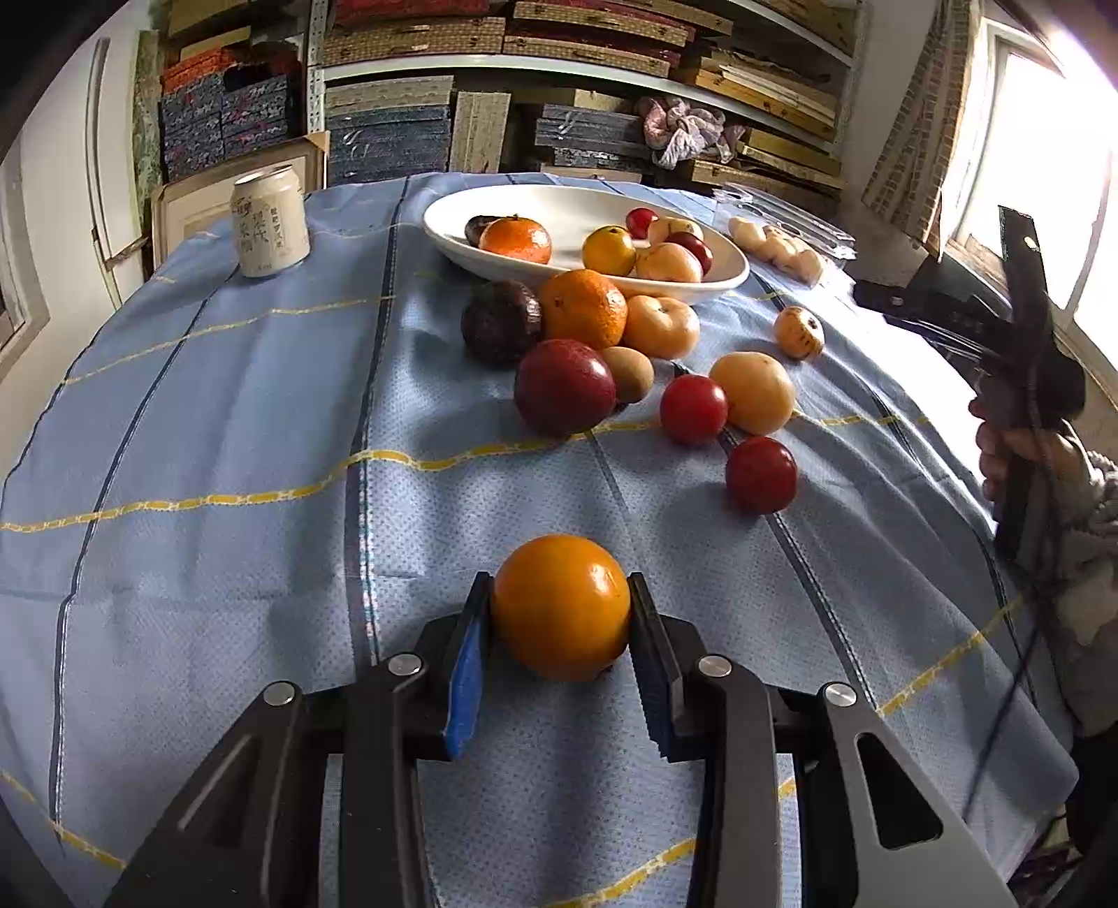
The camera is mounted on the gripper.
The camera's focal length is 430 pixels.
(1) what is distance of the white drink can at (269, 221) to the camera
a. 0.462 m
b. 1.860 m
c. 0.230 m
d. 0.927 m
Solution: c
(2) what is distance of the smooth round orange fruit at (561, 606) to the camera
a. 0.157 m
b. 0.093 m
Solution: b
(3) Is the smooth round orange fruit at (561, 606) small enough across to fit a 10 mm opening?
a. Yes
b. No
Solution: b
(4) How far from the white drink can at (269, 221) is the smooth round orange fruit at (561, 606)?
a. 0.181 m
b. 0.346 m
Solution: b
